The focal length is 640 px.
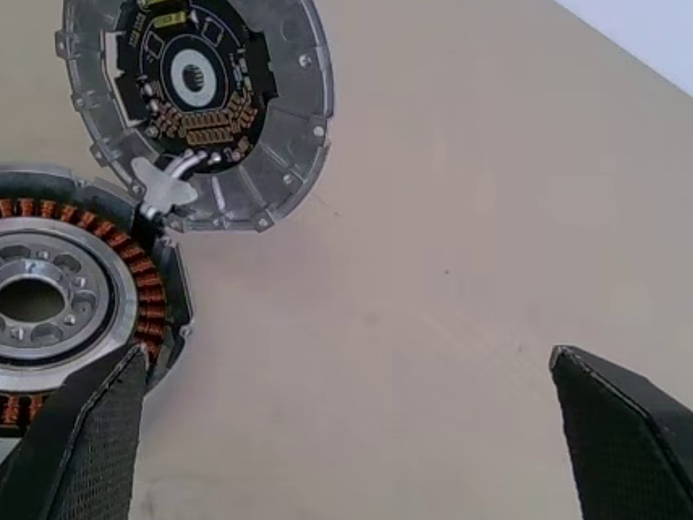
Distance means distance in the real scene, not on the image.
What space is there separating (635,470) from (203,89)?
15.0cm

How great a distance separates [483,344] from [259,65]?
0.137 metres

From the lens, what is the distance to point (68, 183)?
0.201 meters

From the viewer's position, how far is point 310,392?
204 mm

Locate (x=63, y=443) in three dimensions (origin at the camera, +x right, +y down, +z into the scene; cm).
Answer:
(-3.3, 2.1, 7.1)

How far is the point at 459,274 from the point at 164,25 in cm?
15.4

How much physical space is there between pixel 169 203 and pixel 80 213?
0.100 feet

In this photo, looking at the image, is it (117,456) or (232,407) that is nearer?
(117,456)

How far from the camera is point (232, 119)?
18.6 centimetres

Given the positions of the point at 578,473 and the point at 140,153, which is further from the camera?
the point at 140,153

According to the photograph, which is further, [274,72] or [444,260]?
[444,260]

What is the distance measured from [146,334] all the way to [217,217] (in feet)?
0.138

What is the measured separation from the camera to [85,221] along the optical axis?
19.7cm

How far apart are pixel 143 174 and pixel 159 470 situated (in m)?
0.090

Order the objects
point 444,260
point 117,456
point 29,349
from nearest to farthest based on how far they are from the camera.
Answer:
1. point 117,456
2. point 29,349
3. point 444,260

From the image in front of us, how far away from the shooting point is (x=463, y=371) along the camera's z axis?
0.775ft

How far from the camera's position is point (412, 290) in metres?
0.254

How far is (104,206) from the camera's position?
0.207m

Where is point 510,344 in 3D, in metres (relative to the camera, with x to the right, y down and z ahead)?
(0.063, 0.033, 0.256)

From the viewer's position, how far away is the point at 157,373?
18.3cm

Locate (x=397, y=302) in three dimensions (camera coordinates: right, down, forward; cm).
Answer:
(1.9, 1.6, 24.6)

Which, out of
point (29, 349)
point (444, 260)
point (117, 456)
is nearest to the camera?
point (117, 456)

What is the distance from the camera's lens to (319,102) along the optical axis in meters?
0.171
